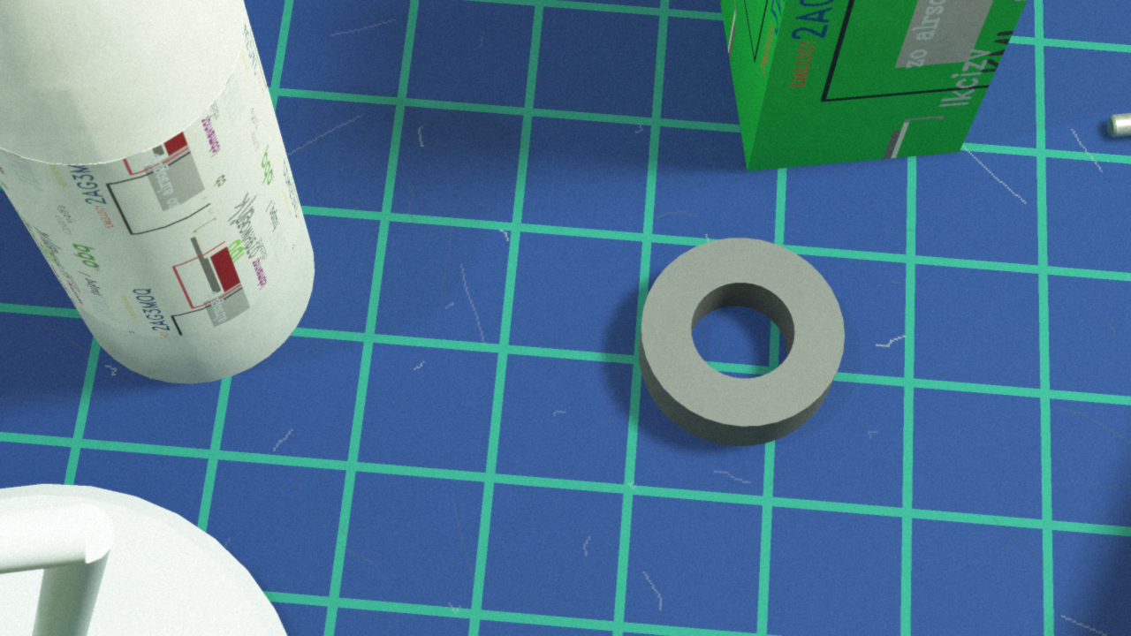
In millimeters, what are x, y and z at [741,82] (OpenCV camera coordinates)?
(58, -77, 601)

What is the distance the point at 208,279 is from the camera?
20.19 inches

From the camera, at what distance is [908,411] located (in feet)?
1.889

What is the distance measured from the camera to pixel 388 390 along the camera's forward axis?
0.576 metres

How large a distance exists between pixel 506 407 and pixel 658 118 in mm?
114

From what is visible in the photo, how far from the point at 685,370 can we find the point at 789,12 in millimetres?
114

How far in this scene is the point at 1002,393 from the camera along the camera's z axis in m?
0.578

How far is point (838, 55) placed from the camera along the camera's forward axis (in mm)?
541

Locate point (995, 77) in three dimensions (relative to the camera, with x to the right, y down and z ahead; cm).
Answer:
(14.6, -8.2, 62.2)

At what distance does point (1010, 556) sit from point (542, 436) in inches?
5.81

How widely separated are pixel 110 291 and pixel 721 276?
18.6cm

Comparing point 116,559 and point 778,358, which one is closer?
point 116,559

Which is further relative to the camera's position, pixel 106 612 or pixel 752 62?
pixel 752 62

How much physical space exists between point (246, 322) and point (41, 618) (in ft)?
0.566

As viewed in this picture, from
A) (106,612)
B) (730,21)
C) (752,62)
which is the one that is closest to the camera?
(106,612)

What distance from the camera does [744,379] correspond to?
1.834 feet

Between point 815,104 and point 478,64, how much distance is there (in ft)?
0.398

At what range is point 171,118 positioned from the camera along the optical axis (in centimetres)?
43.5

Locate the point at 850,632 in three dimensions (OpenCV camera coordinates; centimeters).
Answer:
(8.5, 9.4, 54.9)

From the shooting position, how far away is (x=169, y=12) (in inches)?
16.02

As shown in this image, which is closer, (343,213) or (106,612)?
(106,612)

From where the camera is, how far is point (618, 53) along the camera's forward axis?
2.047 feet

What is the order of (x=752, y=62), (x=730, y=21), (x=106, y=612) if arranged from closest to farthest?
(x=106, y=612)
(x=752, y=62)
(x=730, y=21)
